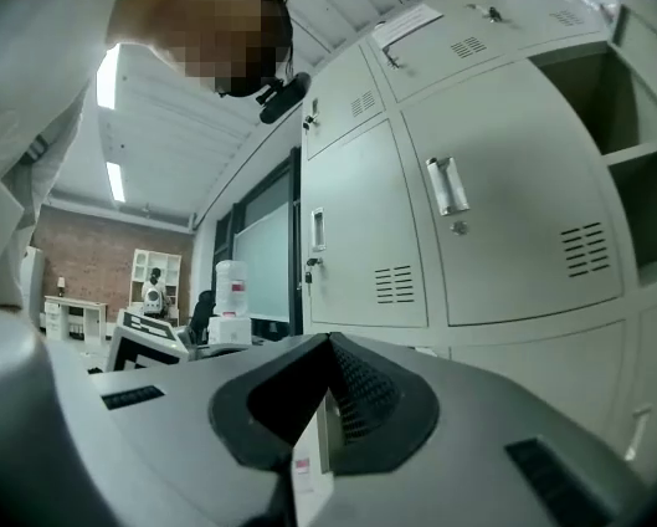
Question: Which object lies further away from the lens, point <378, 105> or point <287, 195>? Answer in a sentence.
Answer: Of the pair point <378, 105> and point <287, 195>, the one farther out is point <287, 195>.

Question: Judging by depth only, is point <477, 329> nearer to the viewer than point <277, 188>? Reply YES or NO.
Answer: YES.

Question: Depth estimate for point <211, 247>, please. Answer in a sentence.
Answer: Point <211, 247> lies at roughly 3.41 metres from the camera.

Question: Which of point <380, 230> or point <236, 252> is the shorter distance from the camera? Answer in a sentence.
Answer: Depth-wise, of point <380, 230> and point <236, 252>, the nearer is point <380, 230>.

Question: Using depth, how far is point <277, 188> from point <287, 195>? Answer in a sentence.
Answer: Point <277, 188> and point <287, 195> are 0.33 metres apart.

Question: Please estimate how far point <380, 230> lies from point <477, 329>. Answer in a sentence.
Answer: Point <477, 329> lies at a distance from point <380, 230> of about 0.22 metres.

